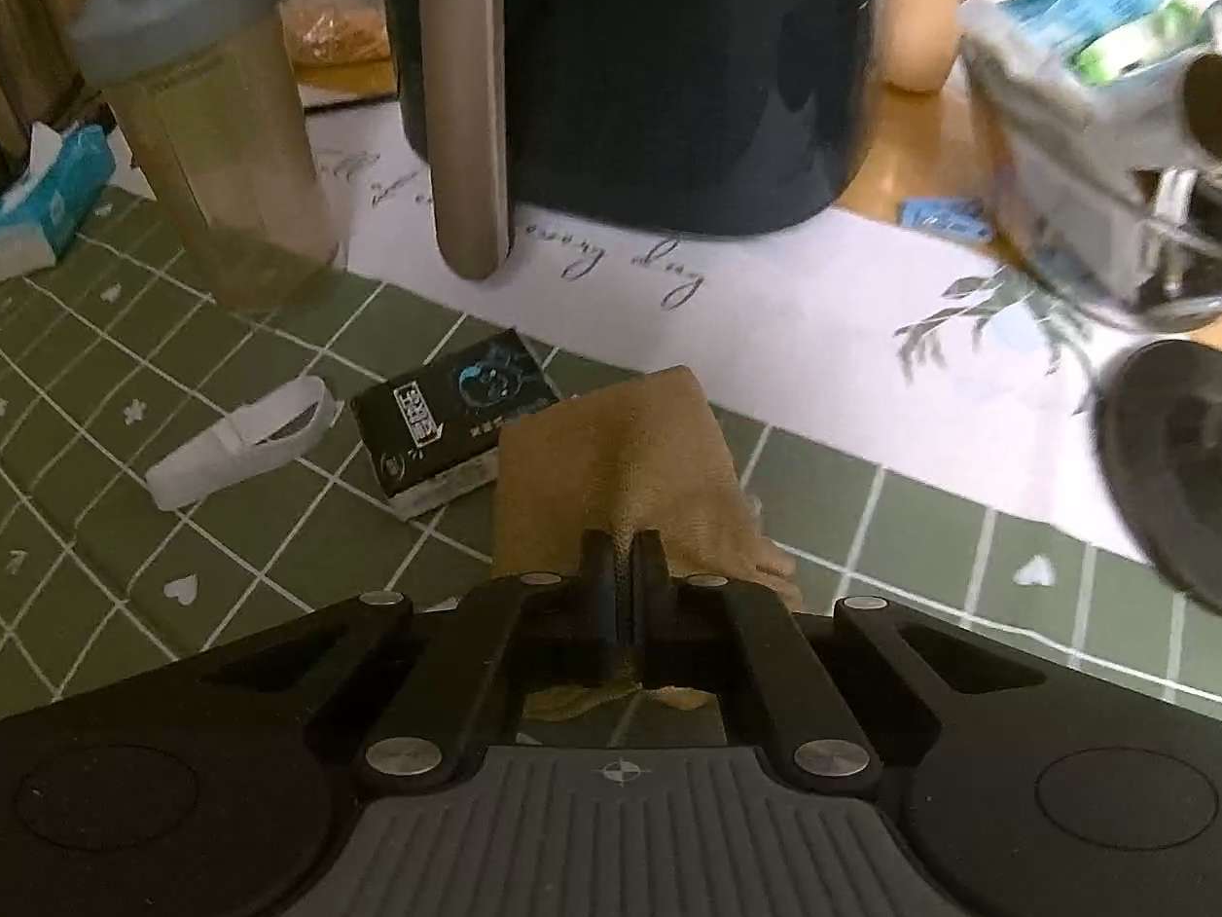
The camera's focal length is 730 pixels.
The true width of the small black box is 50 mm.
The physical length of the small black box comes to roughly 72 mm.
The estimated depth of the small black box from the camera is 255 mm.
